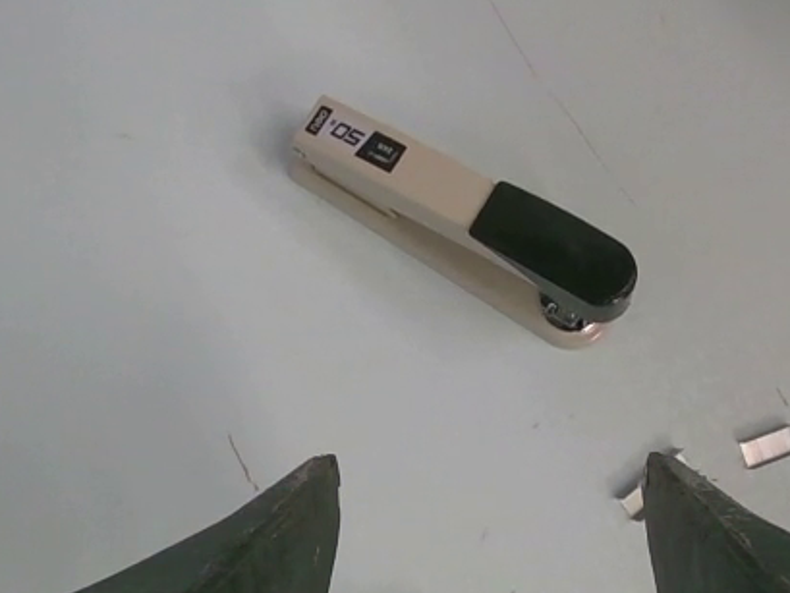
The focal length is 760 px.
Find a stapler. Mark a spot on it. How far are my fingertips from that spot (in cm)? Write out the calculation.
Where the fingertips would meet: pixel (489, 459), depth ≈ 14.9 cm
Stapler: pixel (551, 271), depth ≈ 27.0 cm
Forward = object depth - fingertip depth = 27.0 - 14.9 = 12.1 cm
Right of the fingertips ≈ 2.0 cm
Down from the fingertips ≈ -5.3 cm
Distance = √(forward² + right² + down²) = √(12.1² + 2.0² + (-5.3)²) = 13.4 cm
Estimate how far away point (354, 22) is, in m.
0.326
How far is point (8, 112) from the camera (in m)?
0.298
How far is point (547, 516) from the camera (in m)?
0.322
